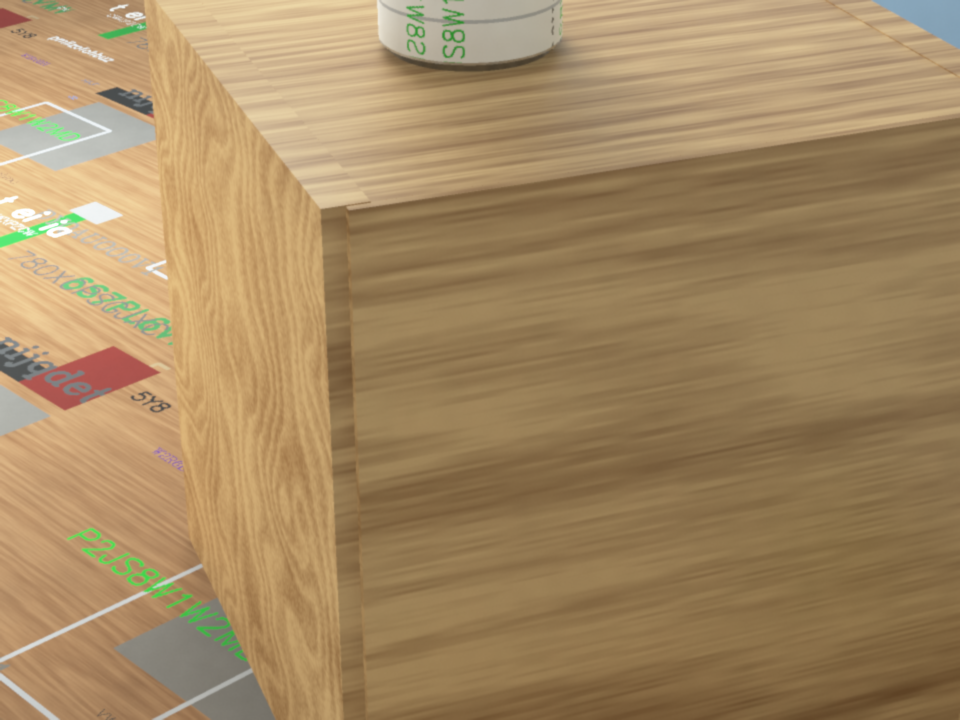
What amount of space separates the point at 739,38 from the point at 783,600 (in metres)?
0.23

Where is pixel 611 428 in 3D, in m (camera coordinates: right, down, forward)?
(0.049, 0.025, 0.767)

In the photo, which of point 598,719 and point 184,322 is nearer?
point 598,719

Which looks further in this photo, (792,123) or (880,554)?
(880,554)

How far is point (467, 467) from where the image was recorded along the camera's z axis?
0.75 meters

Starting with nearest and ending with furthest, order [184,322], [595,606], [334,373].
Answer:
[334,373], [595,606], [184,322]

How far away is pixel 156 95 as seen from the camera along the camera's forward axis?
92.8cm

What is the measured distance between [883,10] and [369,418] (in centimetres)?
30.5

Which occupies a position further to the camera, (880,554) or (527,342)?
(880,554)

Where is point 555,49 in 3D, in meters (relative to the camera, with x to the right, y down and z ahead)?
(0.030, -0.125, 0.834)

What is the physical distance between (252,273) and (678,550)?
0.20m

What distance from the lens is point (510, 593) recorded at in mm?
784

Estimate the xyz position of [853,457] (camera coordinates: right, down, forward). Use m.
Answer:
(0.147, 0.038, 0.816)

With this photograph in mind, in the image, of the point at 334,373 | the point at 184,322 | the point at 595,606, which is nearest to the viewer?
the point at 334,373

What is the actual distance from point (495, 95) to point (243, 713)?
0.31m

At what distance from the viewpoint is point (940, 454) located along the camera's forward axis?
832 mm

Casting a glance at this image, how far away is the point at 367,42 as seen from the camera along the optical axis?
0.84 m

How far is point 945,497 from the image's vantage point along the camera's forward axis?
2.765ft

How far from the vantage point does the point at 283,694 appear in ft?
2.91

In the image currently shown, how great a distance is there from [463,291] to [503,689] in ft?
0.57

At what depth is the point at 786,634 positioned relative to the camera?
0.84 m

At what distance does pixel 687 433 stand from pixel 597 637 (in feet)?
0.30

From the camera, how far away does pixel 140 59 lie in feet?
5.56
